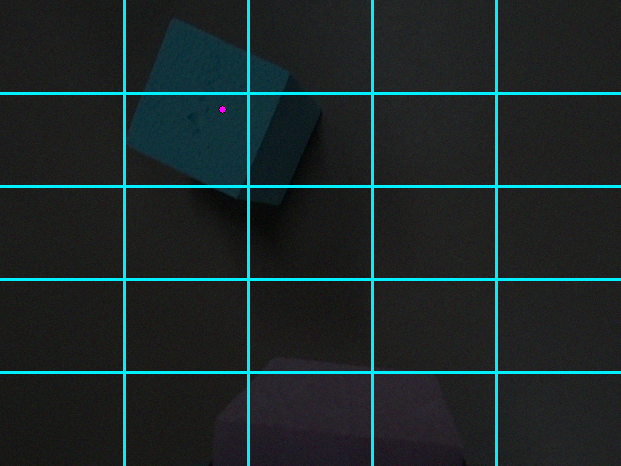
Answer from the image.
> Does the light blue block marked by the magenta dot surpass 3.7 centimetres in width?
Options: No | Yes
Yes
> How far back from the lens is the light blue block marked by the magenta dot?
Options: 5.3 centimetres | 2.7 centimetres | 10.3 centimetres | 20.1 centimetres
20.1 centimetres
